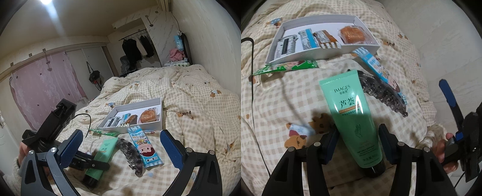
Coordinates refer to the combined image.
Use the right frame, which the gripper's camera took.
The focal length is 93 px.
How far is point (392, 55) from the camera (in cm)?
25.9
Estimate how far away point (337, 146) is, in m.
0.106
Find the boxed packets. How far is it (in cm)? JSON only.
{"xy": [307, 40], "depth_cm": 16.2}
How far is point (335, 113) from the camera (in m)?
0.103
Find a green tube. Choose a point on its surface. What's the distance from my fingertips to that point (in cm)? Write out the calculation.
Where the fingertips would meet: pixel (358, 127), depth ≈ 13.1 cm
Green tube: pixel (351, 114), depth ≈ 10.4 cm
Ahead = object depth − fingertip depth = 10.4 − 13.1 = -2.7 cm
Right of the fingertips ≈ -0.8 cm
Down from the fingertips ≈ -2.1 cm
Distance = √(ahead² + right² + down²) = √((-2.7)² + (-0.8)² + (-2.1)²) = 3.5 cm
